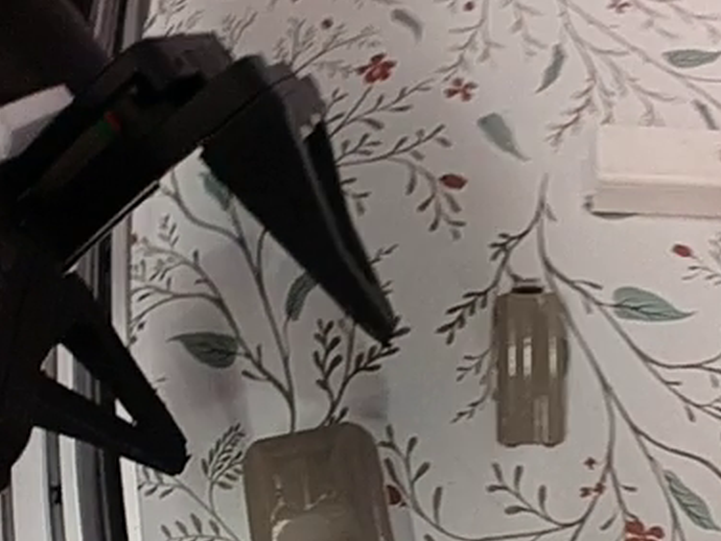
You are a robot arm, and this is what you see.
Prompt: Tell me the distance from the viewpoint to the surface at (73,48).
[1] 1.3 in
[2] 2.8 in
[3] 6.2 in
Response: [3] 6.2 in

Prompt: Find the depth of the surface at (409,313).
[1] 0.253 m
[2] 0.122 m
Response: [1] 0.253 m

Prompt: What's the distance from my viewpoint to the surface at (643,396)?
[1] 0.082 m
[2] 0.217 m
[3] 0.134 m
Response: [2] 0.217 m

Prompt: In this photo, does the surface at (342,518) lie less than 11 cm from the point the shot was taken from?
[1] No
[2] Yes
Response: [1] No

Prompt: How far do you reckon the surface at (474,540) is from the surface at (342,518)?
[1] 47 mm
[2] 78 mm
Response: [1] 47 mm

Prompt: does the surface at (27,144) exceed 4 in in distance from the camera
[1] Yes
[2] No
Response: [1] Yes

